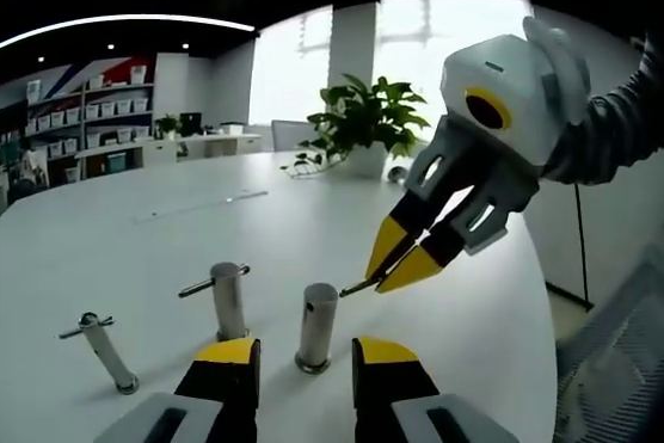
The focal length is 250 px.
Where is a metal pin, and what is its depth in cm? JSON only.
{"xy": [320, 306], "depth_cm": 13.1}
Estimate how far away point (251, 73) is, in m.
3.850
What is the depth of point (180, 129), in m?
2.940
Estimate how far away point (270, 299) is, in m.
0.226
